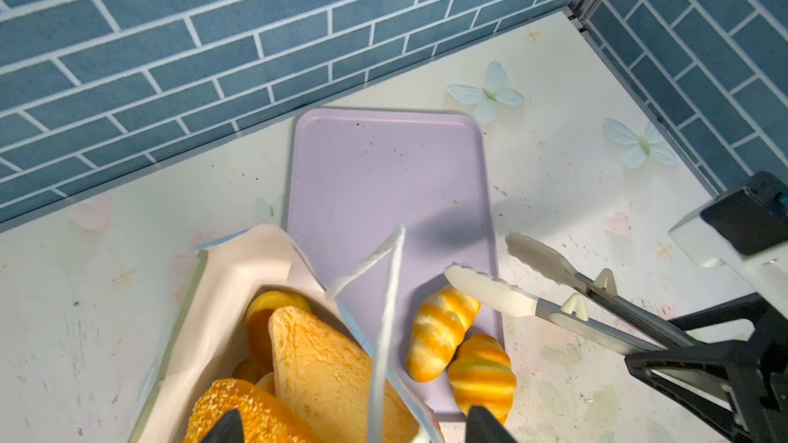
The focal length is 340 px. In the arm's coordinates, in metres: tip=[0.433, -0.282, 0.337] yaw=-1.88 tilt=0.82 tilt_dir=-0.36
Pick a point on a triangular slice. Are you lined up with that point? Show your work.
Triangular slice: pixel (331, 384)
Going straight down, the gripper lands at: (338, 388)
Error right in the picture ≈ -0.004 m
Error up in the picture ≈ 0.002 m
Picture right, in the arm's axes = (cos(yaw), sin(yaw)) = (cos(-1.88), sin(-1.88)) = (-0.304, -0.953)
Picture up, in the arm's axes = (-sin(yaw), cos(yaw)) = (0.953, -0.304)
Move = error right · picture right + error up · picture up = -0.004 · (-0.304, -0.953) + 0.002 · (0.953, -0.304) = (0.003, 0.003) m
Goal = tip + move = (0.433, -0.282) + (0.003, 0.003) = (0.436, -0.279) m
Distance to move = √(0.003² + 0.003²) = 0.004 m
Lined up (within 0.02 m)? 0.004 < 0.02, so yes
